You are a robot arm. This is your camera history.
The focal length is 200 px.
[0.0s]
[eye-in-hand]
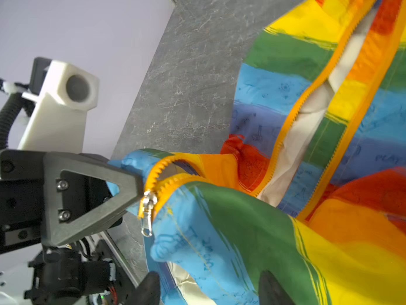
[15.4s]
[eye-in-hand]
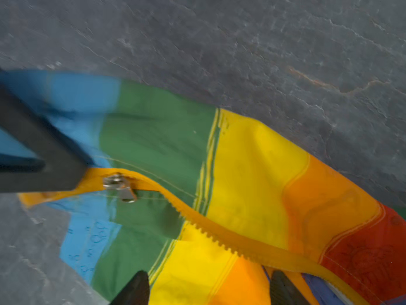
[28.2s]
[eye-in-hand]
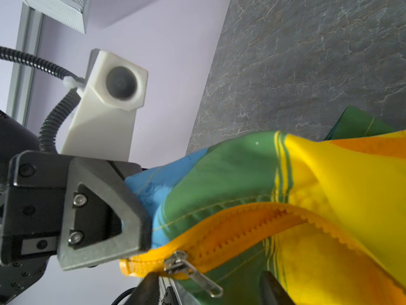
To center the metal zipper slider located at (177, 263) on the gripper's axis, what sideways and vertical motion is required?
Left 1.3 cm and up 1.4 cm
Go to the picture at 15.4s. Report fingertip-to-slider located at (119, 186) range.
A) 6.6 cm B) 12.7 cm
A) 6.6 cm
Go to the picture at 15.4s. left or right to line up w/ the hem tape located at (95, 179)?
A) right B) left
B) left
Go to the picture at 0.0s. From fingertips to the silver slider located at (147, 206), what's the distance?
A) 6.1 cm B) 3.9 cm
A) 6.1 cm
